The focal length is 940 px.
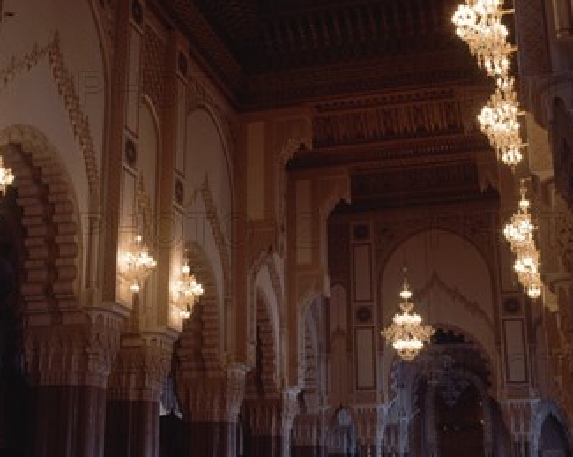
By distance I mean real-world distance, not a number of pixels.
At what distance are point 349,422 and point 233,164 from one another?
8.19m

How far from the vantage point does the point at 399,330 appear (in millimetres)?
16655

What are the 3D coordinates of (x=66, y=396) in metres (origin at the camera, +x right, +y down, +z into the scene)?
(-2.43, 1.84, 10.26)

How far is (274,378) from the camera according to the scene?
55.9 feet

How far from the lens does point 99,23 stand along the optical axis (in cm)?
1094

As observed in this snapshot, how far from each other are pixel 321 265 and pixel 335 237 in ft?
9.75

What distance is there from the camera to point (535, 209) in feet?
35.5

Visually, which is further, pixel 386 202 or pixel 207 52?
pixel 386 202

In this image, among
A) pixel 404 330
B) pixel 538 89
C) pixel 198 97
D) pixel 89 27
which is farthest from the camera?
pixel 404 330

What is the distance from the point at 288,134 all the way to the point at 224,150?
3.64 ft

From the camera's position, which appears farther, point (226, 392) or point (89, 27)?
point (226, 392)

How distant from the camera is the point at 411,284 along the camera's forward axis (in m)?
19.9

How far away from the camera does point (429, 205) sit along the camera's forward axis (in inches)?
791

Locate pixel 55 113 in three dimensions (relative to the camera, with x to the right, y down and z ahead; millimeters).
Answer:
(-2453, -1217, 9823)

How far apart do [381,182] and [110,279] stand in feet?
34.8

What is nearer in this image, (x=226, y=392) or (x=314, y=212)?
(x=226, y=392)

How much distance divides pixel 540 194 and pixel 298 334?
7.97m

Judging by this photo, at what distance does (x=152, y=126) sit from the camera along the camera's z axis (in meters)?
12.4

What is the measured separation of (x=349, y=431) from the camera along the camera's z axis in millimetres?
21583

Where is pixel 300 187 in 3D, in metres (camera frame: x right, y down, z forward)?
(0.27, -0.79, 18.21)

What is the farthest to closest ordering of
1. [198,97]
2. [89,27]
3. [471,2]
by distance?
[198,97]
[89,27]
[471,2]

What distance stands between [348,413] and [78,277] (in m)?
11.6

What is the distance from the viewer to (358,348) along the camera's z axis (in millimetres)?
19939
